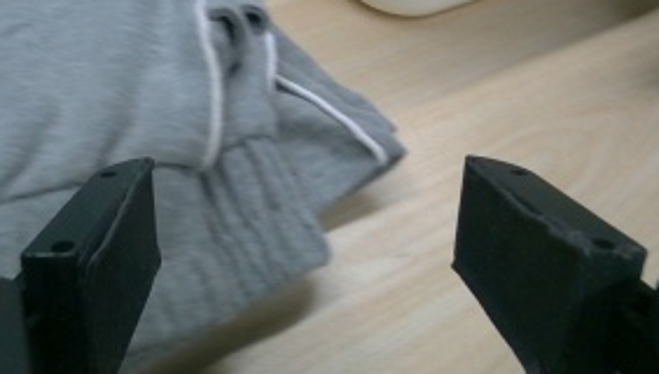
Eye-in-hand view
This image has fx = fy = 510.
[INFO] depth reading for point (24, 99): 143 mm
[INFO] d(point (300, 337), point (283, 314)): 8 mm
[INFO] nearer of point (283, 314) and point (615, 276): Point (615, 276)
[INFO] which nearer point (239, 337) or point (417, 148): Point (239, 337)
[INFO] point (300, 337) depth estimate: 151 mm
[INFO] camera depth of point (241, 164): 152 mm
